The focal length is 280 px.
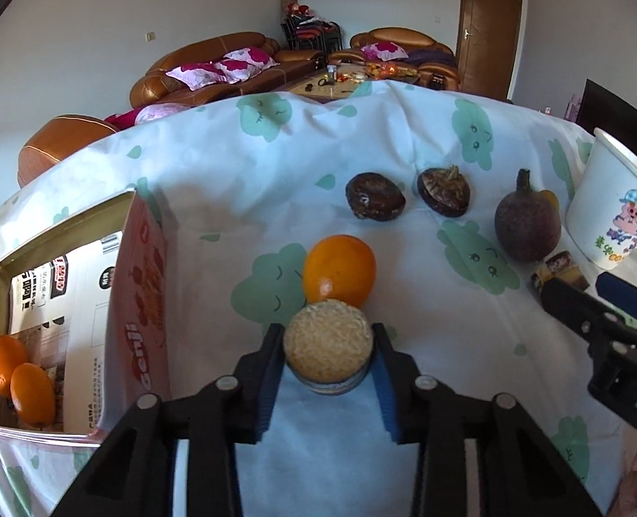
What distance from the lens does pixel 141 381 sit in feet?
0.289

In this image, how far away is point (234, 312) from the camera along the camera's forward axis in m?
0.135

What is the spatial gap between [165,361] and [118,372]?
0.044m

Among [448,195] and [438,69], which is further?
[438,69]

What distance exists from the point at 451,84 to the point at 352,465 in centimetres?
337.2

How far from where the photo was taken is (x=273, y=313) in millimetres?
134

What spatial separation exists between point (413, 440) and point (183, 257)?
6.32 inches

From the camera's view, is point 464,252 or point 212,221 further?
point 212,221

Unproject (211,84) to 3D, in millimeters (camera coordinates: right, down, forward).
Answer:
(-837, -1348, 1691)

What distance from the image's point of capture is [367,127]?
17.6 cm

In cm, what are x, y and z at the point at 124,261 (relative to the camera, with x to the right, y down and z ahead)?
(-9.5, 0.1, 11.0)

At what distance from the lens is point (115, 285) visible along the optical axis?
9.6 cm

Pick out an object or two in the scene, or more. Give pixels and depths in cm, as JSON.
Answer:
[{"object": "sugarcane stub", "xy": [329, 351], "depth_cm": 9.6}, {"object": "box", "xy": [143, 297], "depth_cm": 11.9}, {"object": "orange", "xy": [340, 275], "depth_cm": 12.0}]

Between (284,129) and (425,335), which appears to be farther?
(284,129)

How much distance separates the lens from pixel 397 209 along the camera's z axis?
0.550ft

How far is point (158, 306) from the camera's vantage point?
13.3 centimetres

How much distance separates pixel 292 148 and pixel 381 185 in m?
0.064

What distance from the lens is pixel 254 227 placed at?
0.177 metres
